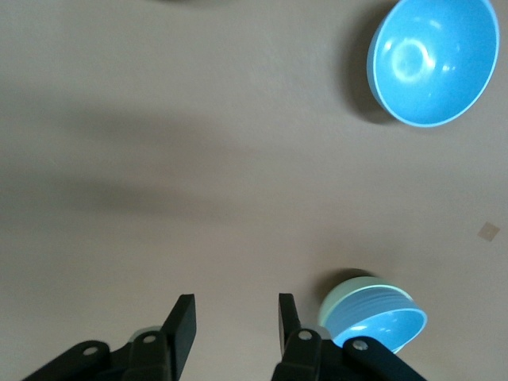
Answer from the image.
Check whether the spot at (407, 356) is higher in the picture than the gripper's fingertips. No.
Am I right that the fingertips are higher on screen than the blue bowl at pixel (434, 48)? No.
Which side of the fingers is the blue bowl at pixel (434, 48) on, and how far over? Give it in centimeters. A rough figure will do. Right 21 centimeters.
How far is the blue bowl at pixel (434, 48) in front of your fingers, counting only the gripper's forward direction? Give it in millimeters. 199 millimeters.
